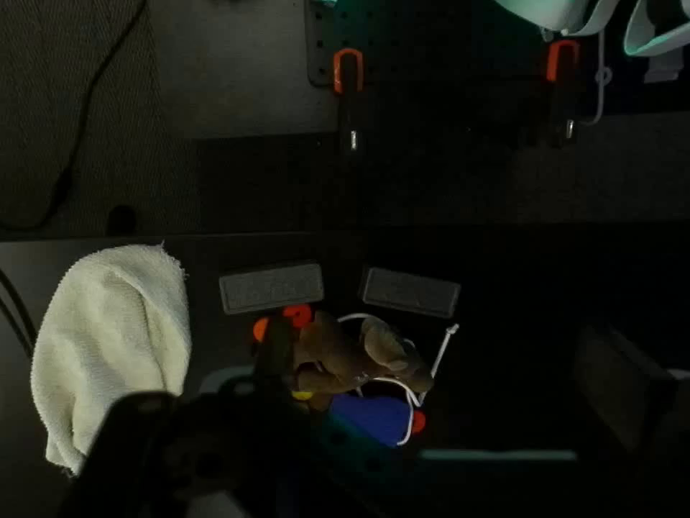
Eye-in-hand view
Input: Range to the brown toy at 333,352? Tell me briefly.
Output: Looks like 0.62 m.
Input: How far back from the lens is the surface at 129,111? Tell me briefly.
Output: About 1.32 m.
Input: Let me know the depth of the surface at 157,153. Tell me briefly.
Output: That's 1.35 m.
